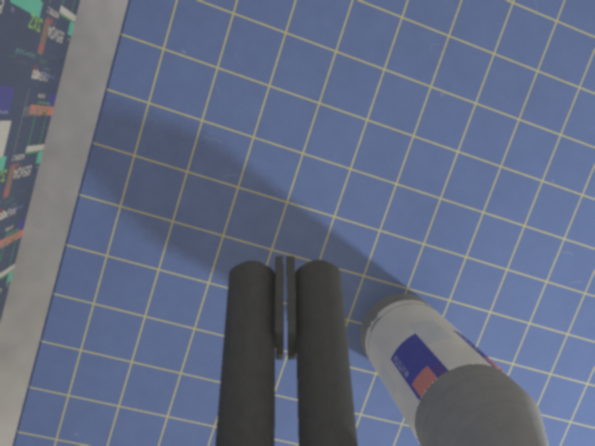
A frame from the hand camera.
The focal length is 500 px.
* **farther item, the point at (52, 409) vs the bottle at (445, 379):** the point at (52, 409)
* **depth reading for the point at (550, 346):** 16 in
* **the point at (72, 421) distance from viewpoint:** 15 in
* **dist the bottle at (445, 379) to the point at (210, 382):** 7 in
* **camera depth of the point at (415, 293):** 15 in
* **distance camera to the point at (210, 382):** 15 in
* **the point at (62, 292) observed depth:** 14 in
